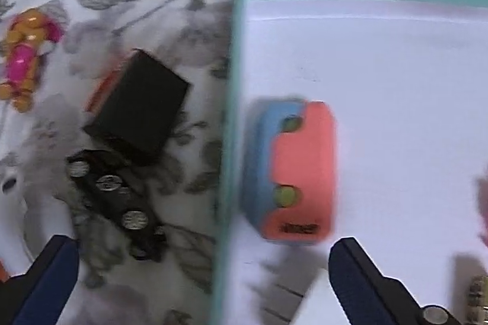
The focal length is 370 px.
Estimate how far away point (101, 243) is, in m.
0.196
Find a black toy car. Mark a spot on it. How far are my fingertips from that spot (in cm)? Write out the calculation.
Where the fingertips would meet: at (203, 239), depth ≈ 12.9 cm
Black toy car: at (120, 202), depth ≈ 17.1 cm
Forward = object depth - fingertip depth = 17.1 - 12.9 = 4.2 cm
Right of the fingertips ≈ -4.0 cm
Down from the fingertips ≈ -0.6 cm
Straight-line distance = sqrt(forward^2 + right^2 + down^2) = sqrt(4.2^2 + (-4.0)^2 + (-0.6)^2) = 5.8 cm
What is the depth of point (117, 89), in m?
0.182
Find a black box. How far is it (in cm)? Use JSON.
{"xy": [137, 107], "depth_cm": 18.5}
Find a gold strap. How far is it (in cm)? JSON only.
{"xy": [484, 304], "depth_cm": 11.6}
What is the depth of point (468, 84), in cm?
17.8
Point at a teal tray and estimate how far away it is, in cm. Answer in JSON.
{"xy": [229, 171], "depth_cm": 16.7}
